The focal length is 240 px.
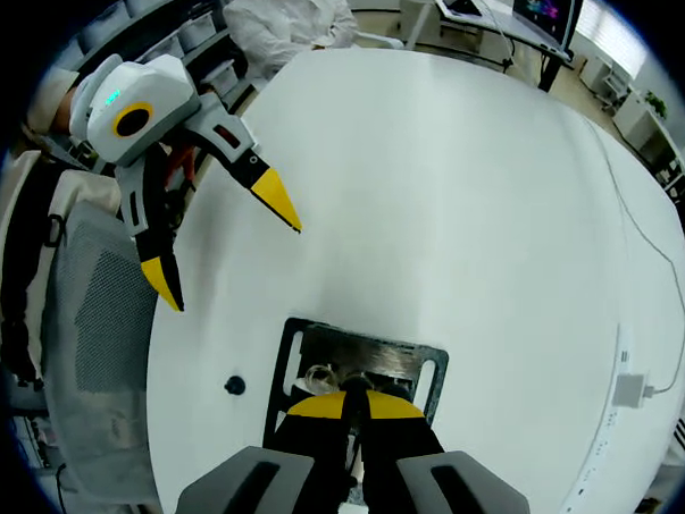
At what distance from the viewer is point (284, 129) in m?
0.274

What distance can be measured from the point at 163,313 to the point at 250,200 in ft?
0.551

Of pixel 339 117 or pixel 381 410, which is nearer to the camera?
pixel 381 410

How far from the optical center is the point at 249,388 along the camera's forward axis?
7.15 inches

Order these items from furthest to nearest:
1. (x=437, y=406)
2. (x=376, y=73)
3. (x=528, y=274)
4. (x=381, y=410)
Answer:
(x=376, y=73) > (x=528, y=274) > (x=437, y=406) > (x=381, y=410)

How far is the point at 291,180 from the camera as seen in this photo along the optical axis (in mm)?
243

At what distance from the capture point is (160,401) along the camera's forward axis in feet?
0.610

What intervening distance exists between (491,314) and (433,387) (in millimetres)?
80

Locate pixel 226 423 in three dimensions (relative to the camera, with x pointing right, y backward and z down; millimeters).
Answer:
(-115, -172, 158)

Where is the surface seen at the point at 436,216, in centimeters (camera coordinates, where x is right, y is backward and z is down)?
(8.6, -20.8, -3.9)

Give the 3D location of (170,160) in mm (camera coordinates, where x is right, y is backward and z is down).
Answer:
(-143, -153, -84)

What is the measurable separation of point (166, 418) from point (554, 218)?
0.507 meters

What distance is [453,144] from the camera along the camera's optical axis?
0.766 ft

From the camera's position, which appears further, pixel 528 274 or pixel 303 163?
pixel 303 163

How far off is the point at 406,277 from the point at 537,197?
18.8 cm

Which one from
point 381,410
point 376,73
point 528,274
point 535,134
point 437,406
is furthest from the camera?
point 376,73

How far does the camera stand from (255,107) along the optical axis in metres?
0.307

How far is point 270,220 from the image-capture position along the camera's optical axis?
230 millimetres

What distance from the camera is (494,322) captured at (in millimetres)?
171

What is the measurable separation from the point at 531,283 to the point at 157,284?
0.318 metres

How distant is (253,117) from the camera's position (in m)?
0.297

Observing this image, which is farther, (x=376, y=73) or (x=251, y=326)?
(x=376, y=73)

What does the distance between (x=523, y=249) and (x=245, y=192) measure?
0.969ft
